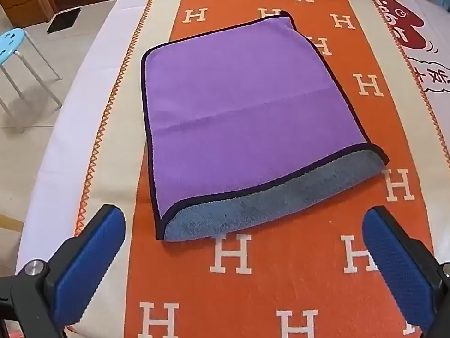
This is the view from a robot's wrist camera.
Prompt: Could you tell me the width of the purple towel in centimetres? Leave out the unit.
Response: 29.5

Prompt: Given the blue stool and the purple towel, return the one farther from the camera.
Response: blue stool

